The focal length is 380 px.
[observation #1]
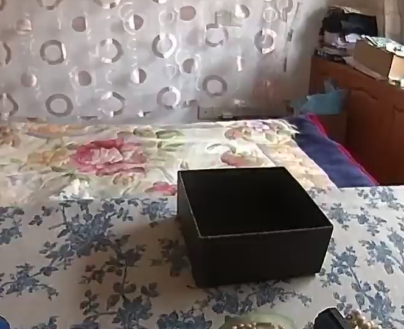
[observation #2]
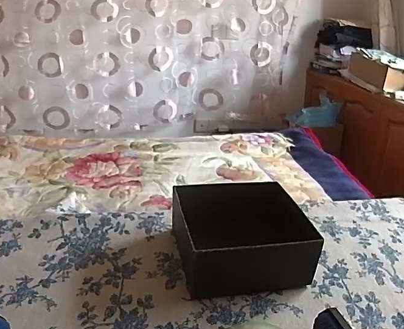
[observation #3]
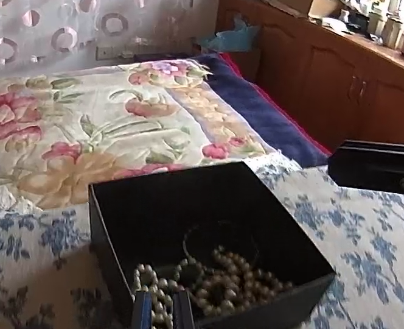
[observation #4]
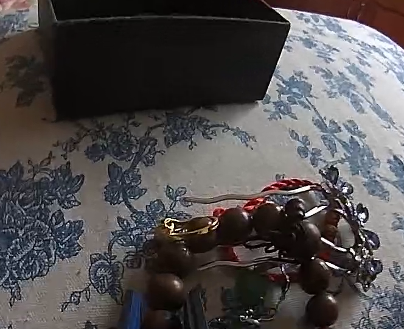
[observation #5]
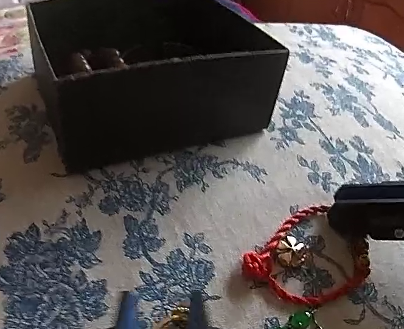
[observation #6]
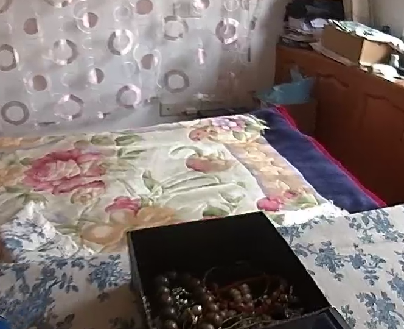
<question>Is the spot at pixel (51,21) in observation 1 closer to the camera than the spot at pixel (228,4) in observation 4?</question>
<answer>No</answer>
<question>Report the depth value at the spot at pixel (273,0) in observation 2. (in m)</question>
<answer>2.14</answer>
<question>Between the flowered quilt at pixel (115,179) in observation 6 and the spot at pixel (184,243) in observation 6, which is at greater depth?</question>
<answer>flowered quilt at pixel (115,179) in observation 6</answer>
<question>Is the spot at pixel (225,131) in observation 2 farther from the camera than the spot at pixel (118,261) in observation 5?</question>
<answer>Yes</answer>
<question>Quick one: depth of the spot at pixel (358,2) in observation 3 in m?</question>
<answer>1.67</answer>
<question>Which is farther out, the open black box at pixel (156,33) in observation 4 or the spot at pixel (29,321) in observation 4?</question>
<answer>open black box at pixel (156,33) in observation 4</answer>
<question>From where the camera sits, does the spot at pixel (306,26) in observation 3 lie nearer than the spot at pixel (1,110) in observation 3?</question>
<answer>No</answer>
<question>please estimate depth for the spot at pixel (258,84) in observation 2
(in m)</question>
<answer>2.31</answer>
